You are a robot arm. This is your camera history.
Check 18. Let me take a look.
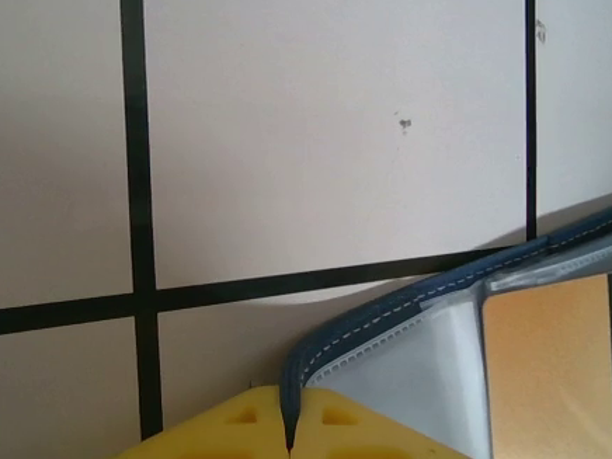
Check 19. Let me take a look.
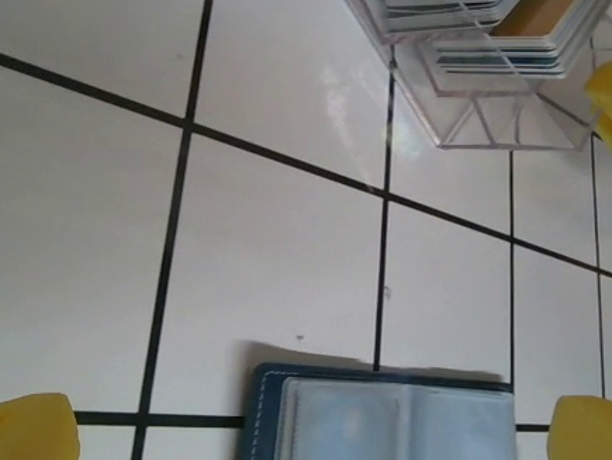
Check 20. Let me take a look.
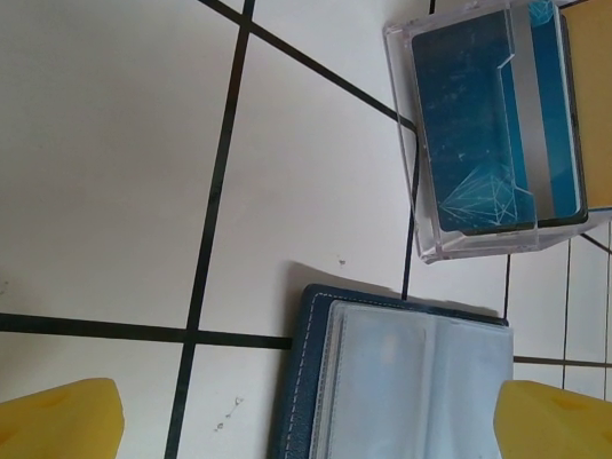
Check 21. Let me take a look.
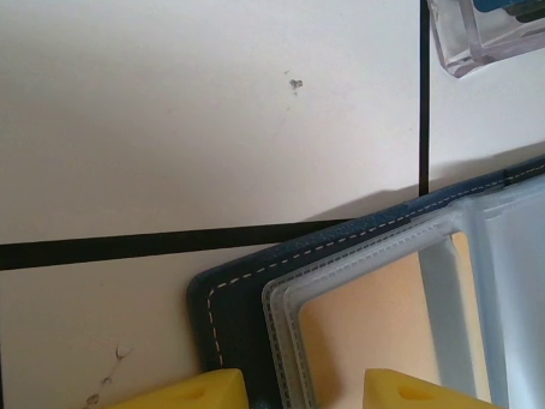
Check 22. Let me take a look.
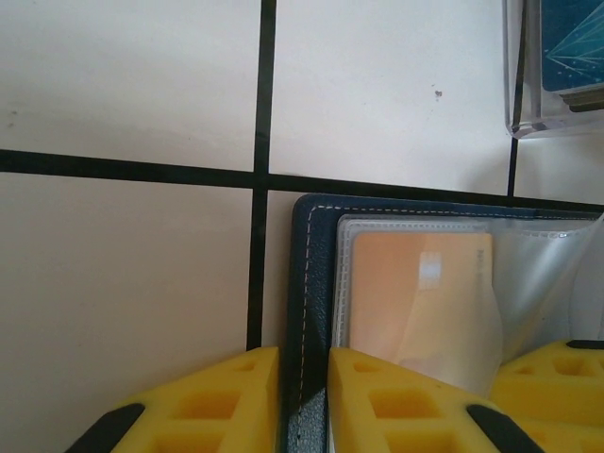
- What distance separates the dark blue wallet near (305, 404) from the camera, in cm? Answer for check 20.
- 14.7 centimetres
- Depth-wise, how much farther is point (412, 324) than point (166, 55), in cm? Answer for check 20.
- 5.7 centimetres
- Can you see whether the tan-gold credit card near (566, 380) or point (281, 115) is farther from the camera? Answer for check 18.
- The tan-gold credit card near (566, 380)
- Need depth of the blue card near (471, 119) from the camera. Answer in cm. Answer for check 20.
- 19.1 centimetres
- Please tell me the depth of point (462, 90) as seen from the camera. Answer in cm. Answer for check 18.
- 12.9 centimetres
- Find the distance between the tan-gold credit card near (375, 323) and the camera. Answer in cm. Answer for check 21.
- 10.5 centimetres
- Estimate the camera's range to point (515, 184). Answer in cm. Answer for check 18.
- 14.0 centimetres
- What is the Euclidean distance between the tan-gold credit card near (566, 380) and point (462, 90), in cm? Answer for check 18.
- 7.3 centimetres
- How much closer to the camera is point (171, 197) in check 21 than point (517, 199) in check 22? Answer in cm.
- 5.3 centimetres
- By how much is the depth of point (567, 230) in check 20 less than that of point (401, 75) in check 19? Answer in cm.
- 8.5 centimetres
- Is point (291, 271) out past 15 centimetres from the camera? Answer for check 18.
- No
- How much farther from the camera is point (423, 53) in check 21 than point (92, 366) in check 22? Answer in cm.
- 4.8 centimetres
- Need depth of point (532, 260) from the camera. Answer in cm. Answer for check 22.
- 13.7 centimetres
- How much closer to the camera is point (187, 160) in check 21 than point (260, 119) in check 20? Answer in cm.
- 6.0 centimetres
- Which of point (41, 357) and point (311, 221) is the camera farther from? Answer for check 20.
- Point (311, 221)
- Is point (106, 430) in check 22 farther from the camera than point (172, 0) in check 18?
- No
